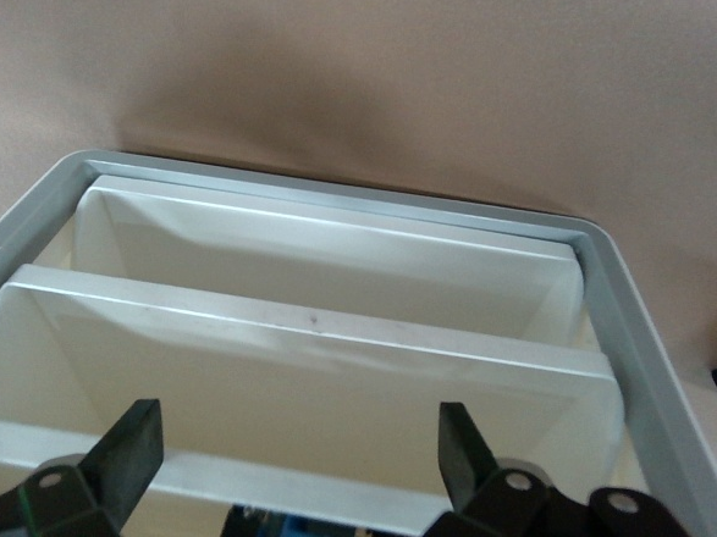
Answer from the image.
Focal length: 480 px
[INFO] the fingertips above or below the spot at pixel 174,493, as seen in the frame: Above
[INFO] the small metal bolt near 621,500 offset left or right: Right by 71 mm
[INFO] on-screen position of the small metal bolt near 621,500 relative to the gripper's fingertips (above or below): Below
